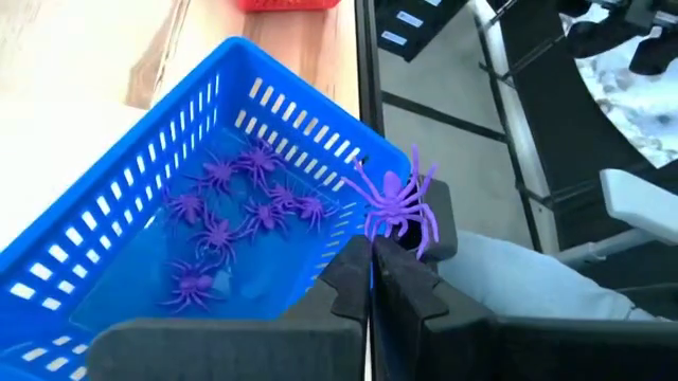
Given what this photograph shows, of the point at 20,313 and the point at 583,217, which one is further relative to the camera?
the point at 583,217

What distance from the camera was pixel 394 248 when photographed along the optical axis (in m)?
0.093

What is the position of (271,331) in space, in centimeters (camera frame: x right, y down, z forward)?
(-0.7, 1.4, 3.4)

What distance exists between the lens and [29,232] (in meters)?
0.102

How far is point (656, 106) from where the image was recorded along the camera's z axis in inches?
52.97

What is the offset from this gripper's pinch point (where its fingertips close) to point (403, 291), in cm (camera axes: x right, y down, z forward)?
(0.2, 0.1, -4.0)

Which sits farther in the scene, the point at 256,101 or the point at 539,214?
the point at 539,214

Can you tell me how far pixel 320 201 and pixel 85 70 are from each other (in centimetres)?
14.8

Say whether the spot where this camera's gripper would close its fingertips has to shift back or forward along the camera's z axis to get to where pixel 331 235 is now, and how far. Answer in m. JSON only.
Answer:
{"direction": "forward", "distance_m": 0.100}

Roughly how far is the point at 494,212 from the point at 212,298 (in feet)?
5.353

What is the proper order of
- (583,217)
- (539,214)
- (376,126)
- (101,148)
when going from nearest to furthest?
(101,148) < (376,126) < (583,217) < (539,214)

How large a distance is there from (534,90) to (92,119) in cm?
225.5

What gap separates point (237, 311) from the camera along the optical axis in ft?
0.569

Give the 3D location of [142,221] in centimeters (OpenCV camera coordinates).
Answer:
(-9.5, 1.3, 16.4)

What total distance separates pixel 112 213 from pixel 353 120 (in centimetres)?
11.7

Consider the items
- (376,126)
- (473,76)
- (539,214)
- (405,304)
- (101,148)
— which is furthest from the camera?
(473,76)

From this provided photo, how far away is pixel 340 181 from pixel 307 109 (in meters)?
0.051

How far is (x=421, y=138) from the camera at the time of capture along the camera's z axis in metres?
1.551

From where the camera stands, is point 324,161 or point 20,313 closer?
point 20,313

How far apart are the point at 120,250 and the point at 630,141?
1.832m

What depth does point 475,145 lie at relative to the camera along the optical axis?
1728mm

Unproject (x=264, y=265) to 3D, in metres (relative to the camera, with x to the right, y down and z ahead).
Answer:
(-0.042, 0.039, 0.188)

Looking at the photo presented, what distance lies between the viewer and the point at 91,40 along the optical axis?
19.1cm

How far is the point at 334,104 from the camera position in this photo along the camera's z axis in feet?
0.589

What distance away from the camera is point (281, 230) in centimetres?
20.1

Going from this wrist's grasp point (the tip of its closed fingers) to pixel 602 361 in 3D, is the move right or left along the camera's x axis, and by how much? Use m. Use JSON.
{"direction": "right", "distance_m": 0.018}

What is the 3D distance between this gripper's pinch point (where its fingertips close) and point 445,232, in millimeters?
94
